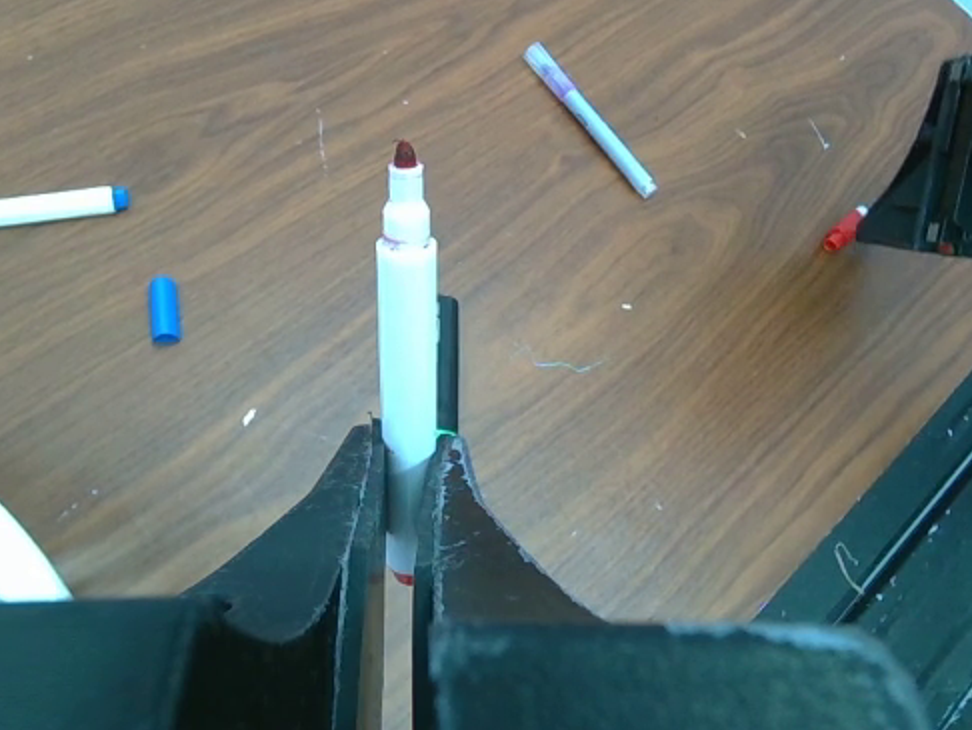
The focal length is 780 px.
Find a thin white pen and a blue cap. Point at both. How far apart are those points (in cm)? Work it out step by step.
Thin white pen: at (545, 65), depth ~ 48.3 cm
Blue cap: at (163, 295), depth ~ 37.1 cm
Gap in the image plane ~ 24.4 cm
Depth gap = 48.3 - 37.1 = 11.2 cm
Total distance = sqrt(gap in the image plane**2 + depth gap**2) = sqrt(24.4**2 + 11.2**2) = 26.8 cm
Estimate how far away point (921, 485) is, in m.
0.440
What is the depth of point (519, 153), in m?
0.463
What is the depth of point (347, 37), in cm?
46.7
